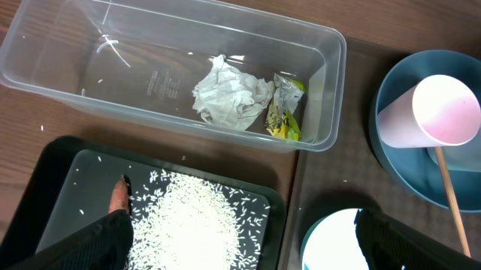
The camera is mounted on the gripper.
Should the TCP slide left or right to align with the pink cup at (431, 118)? right
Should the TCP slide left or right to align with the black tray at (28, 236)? left
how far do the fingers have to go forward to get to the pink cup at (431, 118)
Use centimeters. roughly 18.4 centimeters
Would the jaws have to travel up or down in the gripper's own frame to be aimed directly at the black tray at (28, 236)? down
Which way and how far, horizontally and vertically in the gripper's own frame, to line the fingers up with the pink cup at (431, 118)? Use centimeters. right 21.5 centimeters, down 3.1 centimeters
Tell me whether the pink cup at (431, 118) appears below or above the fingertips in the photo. above
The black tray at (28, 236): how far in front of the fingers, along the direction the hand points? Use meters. roughly 0.114 meters
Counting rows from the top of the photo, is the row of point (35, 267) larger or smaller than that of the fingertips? larger
